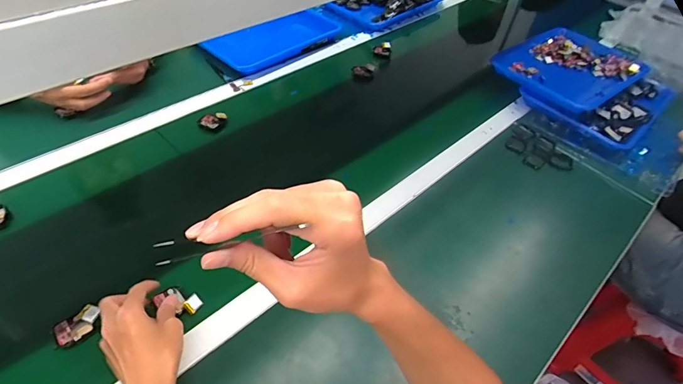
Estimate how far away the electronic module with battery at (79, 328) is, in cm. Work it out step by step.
Opposite edges: (55, 341), (100, 311)
Physical size: about 6.6 cm
Size in the image = sqrt((100 - 55)^2 + (341 - 311)^2) = 54 px
Focal length: about 400 px
Distance from the camera = focal length * physical size / size in the image = 400 * 6.6 / 54 = 48.9 cm
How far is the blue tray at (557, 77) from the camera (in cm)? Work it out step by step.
Opposite edges: (491, 59), (649, 70)
Physical size: about 38.3 cm
Size in the image = sqrt((649 - 491)^2 + (70 - 59)^2) = 158 px
Distance from the camera = focal length * physical size / size in the image = 400 * 38.3 / 158 = 97.0 cm
